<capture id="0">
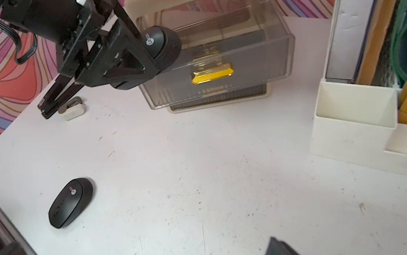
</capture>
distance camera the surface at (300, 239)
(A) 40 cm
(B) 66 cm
(A) 40 cm
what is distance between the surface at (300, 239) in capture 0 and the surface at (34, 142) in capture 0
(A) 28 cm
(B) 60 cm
(B) 60 cm
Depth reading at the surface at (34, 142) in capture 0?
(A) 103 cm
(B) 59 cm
(B) 59 cm
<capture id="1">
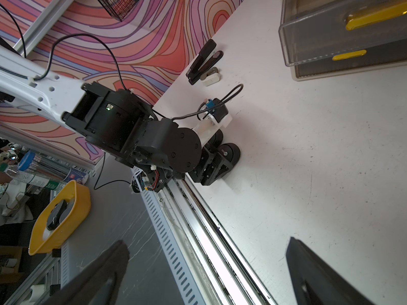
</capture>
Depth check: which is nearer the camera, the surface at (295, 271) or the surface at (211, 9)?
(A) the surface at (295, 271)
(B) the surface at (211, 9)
(A) the surface at (295, 271)
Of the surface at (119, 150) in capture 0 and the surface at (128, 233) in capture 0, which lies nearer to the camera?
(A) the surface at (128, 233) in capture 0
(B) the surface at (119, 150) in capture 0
(A) the surface at (128, 233) in capture 0
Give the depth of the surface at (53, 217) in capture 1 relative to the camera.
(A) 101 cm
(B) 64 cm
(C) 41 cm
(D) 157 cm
(B) 64 cm
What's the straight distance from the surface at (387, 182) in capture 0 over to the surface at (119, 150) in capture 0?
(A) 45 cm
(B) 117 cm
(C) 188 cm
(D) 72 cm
(A) 45 cm
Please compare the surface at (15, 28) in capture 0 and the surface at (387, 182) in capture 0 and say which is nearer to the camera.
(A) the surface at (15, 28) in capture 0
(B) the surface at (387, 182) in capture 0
(A) the surface at (15, 28) in capture 0
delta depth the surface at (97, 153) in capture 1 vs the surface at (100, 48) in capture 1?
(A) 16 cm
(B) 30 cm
(A) 16 cm
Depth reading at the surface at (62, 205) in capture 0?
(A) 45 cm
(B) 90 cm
(A) 45 cm
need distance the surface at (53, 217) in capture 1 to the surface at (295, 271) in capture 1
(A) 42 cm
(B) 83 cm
(B) 83 cm
